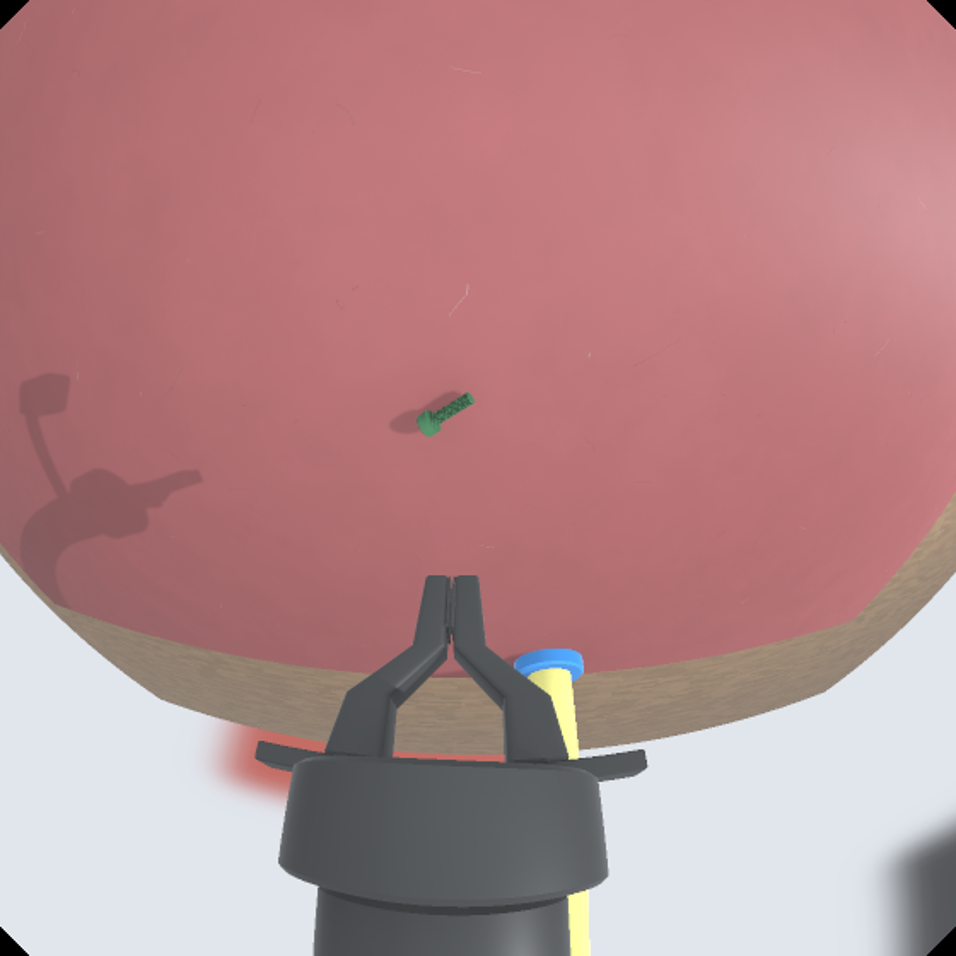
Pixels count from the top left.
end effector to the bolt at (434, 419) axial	0.128 m
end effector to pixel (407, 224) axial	0.133 m
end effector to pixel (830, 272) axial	0.128 m
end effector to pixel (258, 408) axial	0.140 m
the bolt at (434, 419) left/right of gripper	left
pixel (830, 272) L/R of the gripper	right
